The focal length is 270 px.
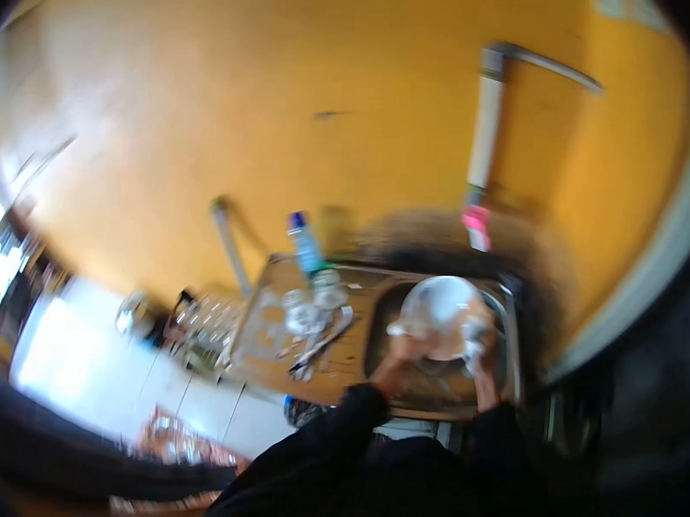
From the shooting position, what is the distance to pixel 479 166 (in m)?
0.44

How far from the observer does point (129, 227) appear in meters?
0.99

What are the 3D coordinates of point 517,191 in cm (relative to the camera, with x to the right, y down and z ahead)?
(35.9, -13.9, 45.4)

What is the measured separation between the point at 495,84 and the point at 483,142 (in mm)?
116

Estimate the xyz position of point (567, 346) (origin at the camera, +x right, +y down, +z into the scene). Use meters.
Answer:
(0.447, 0.172, 0.368)

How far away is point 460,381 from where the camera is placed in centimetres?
59.2

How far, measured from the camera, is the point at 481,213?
0.43 m

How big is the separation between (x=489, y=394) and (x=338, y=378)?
313mm

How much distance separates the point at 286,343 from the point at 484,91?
0.68m

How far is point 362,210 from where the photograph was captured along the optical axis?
0.60m

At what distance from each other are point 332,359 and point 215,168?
56.3 centimetres

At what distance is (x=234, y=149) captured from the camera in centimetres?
56.2

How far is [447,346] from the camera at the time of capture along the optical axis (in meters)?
0.47

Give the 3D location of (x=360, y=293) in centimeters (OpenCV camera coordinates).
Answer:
(4.1, 9.3, 70.3)

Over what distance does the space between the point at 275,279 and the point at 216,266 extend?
520 millimetres

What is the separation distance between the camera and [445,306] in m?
0.48

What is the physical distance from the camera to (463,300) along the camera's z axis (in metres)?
0.46
